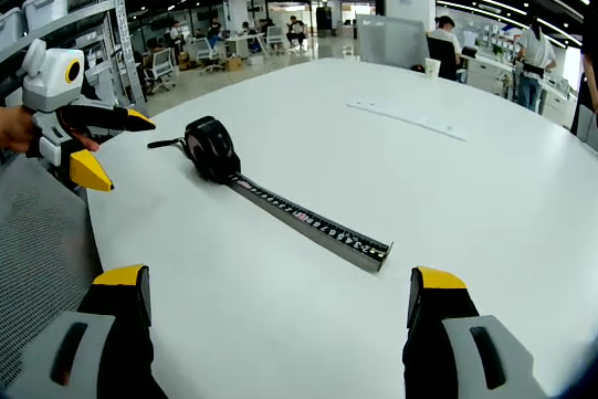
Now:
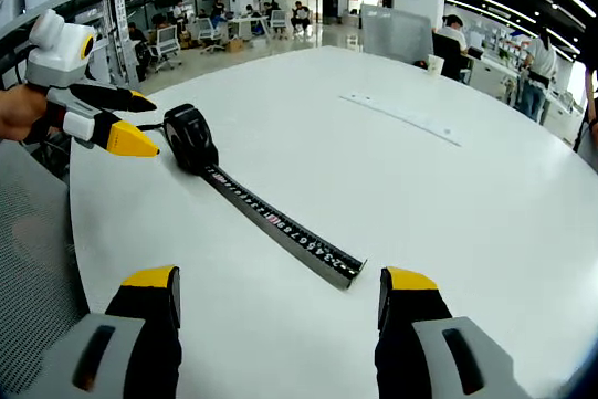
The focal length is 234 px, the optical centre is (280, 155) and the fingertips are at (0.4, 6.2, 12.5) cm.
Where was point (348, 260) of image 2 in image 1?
[376, 245]
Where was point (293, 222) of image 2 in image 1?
[321, 218]
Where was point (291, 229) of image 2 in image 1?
[319, 223]
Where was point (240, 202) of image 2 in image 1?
[266, 204]
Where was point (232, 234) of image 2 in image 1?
[262, 233]
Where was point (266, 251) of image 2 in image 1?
[297, 245]
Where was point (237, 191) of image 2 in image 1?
[263, 195]
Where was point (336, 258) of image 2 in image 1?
[365, 244]
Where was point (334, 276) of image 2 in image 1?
[363, 261]
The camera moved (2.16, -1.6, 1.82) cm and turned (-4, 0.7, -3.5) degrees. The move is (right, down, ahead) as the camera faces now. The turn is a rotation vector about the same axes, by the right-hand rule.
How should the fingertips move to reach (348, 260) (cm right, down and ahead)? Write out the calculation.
Same point in image 1: (376, 245)
Lens distortion: noticeable, but triangulation still works here
With the camera's turn undone = (376, 245) rotated by (4, -0.7, 3.5) degrees = (365, 232)
Disparity in y = 232 - 260 = -28 px
Pixels from centre = 232 - 155 = 77 px
Depth = (focal length · move down - pixels from centre · move ahead) / disparity = (234 · (-1.6) - 77 · 1.82) / (-28) = (-374.4 - 140.14) / (-28) = -514.54 / (-28) = 18.4 cm
Right of the camera ≈ 5.9 cm
Down from the camera ≈ 9.2 cm
Offset = (right, down, depth) - fingertips = (5.9, 9.2, 18.4) - (0.4, 6.2, 12.5) = (5.5, 3.0, 5.9) cm
Between the fingers? no
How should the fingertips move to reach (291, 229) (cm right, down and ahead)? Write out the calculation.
Same point in image 1: (319, 223)
Lens distortion: small
With the camera's turn undone = (319, 223) rotated by (4, -0.7, 3.5) degrees = (312, 208)
Disparity in x = 312 - 291 = 21 px
Pixels from centre = 312 - 280 = 32 px
Depth = (focal length · move right - pixels from centre · move ahead) / disparity = (234 · 2.16 - 32 · 1.82) / 21 = (505.44 - 58.24) / 21 = 447.2 / 21 = 21.3 cm
Right of the camera ≈ 1.0 cm
Down from the camera ≈ 7.0 cm
Offset = (right, down, depth) - fingertips = (1.0, 7.0, 21.3) - (0.4, 6.2, 12.5) = (0.6, 0.8, 8.8) cm
Between the fingers? no
